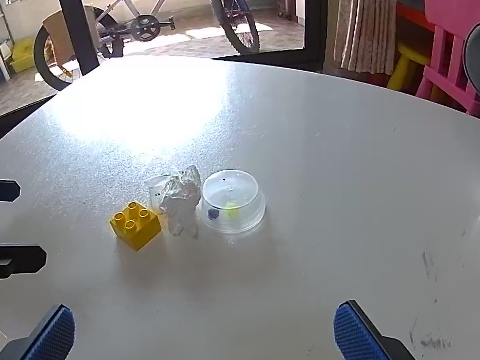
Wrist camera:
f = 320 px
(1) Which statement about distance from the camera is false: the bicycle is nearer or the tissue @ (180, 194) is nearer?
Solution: the bicycle is nearer
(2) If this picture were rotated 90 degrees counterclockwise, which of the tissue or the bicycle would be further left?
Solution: the bicycle
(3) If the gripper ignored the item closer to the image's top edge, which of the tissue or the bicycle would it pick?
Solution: the tissue
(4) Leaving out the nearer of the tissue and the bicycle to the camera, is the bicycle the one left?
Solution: yes
